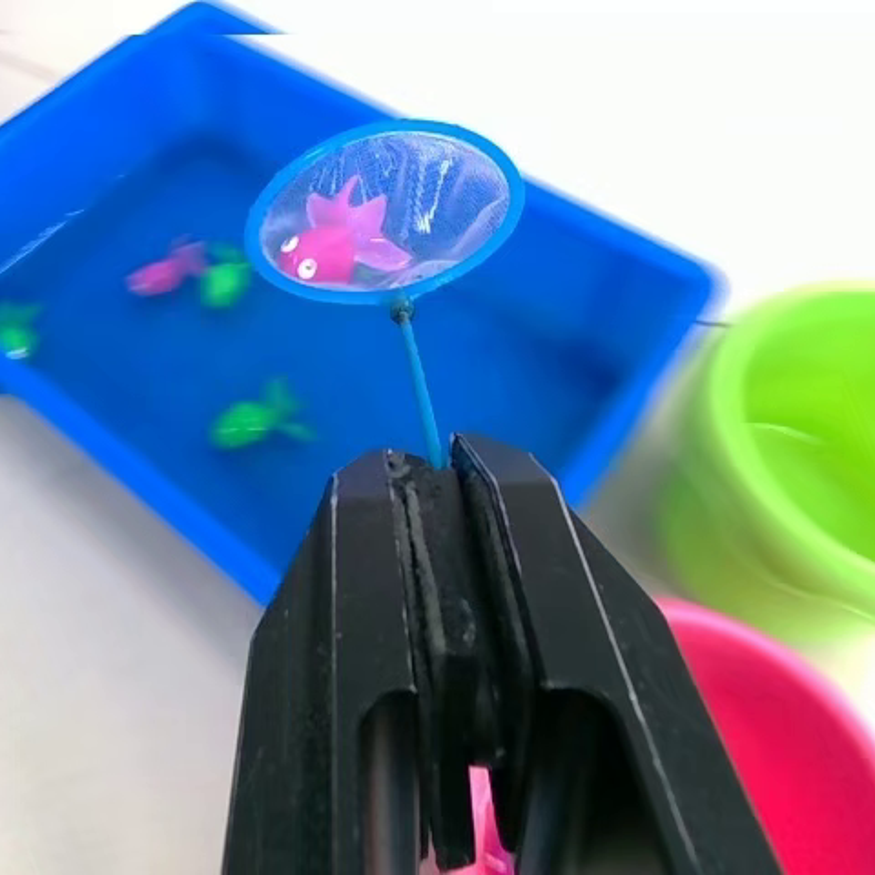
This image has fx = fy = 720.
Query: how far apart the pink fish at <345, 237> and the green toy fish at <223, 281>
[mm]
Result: approx. 128 millimetres
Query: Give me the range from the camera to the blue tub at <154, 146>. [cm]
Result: approx. 35.2 centimetres
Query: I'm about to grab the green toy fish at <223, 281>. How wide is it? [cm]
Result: approx. 2.1 centimetres
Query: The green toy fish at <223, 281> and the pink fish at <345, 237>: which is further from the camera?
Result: the green toy fish
